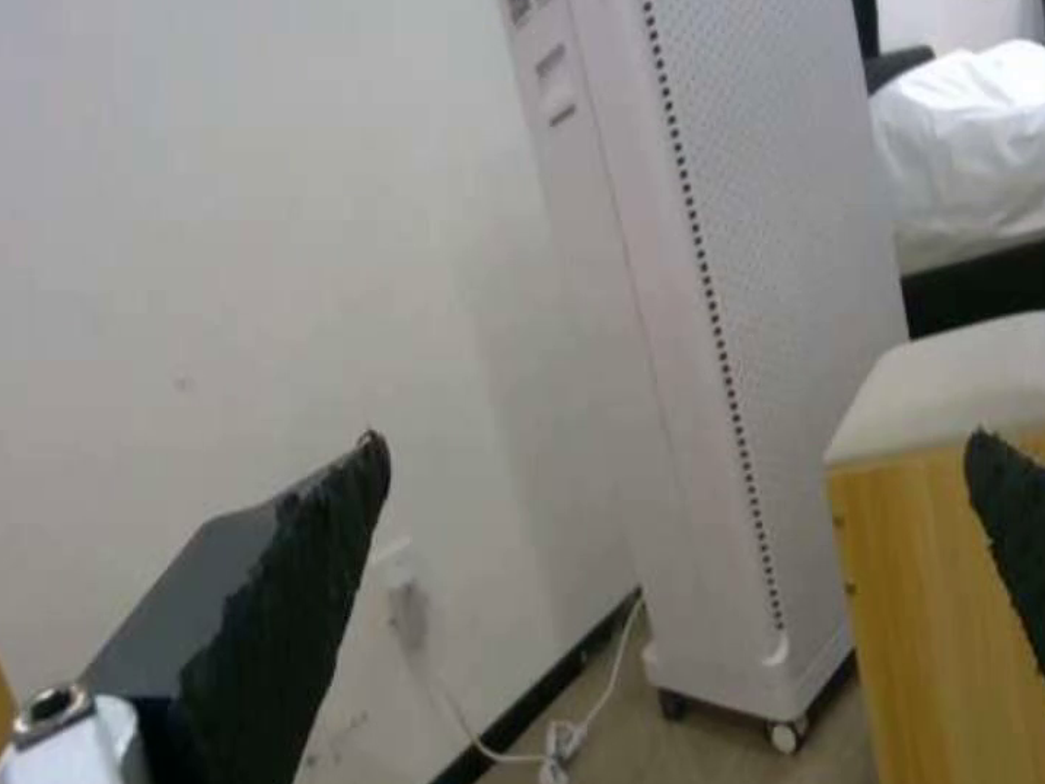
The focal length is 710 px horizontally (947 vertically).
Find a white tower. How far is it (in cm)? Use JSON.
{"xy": [709, 306], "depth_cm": 96.4}
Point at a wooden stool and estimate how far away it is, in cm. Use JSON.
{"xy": [965, 596], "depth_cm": 72.1}
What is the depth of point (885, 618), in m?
0.774
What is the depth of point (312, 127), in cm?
120.1
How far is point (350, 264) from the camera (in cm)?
124.3
